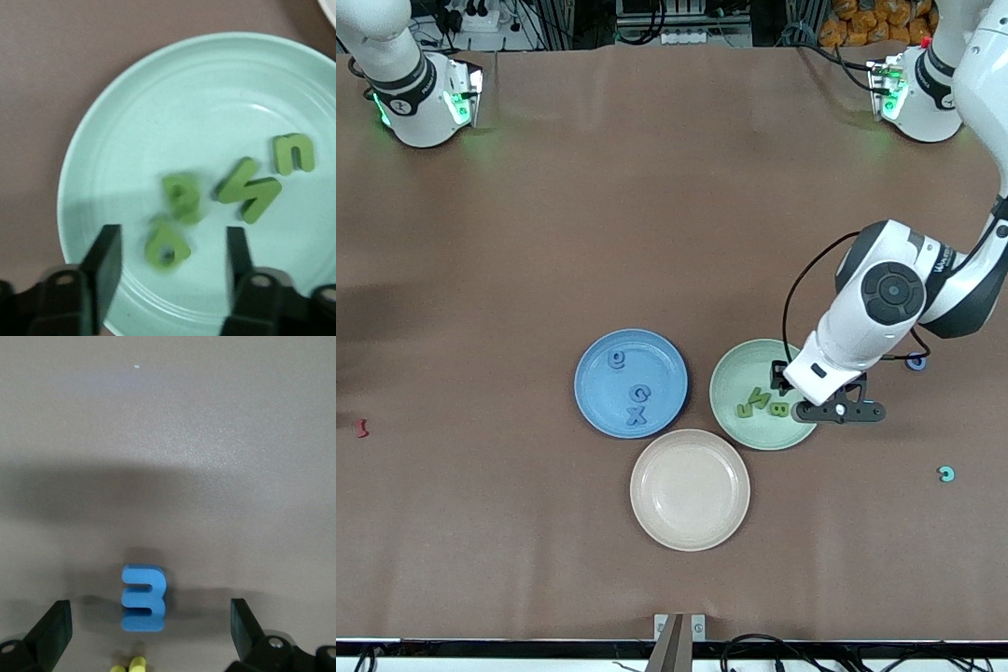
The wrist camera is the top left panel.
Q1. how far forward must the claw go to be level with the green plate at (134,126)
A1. about 7.1 cm

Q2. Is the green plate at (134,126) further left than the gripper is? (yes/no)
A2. yes

